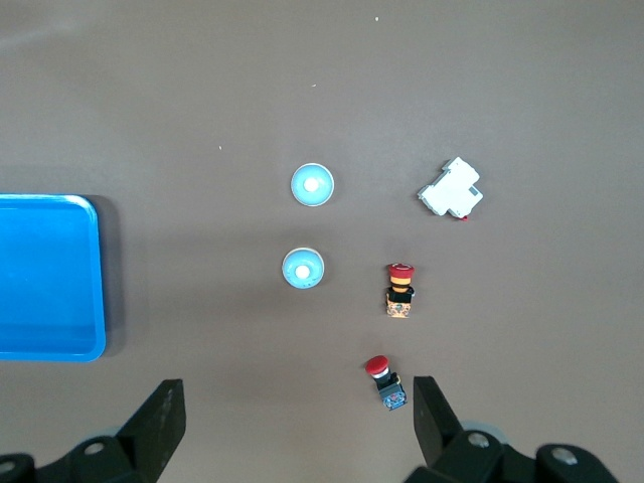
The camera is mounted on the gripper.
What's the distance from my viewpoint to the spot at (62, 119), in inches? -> 23.2 in.
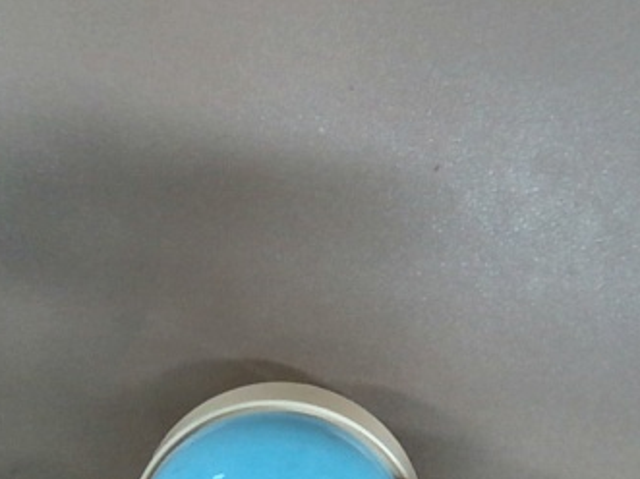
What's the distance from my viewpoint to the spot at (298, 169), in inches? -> 7.1 in.
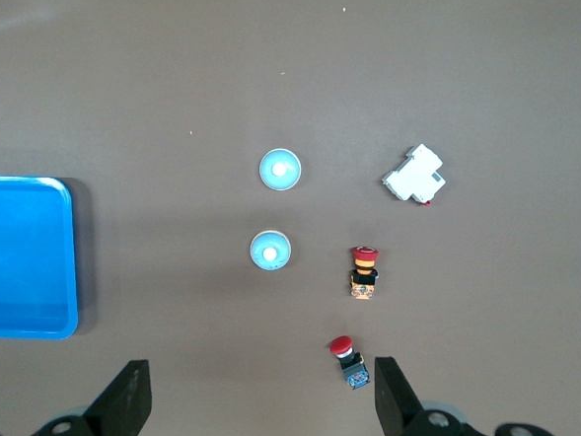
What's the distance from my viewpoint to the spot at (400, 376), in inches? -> 5.1 in.
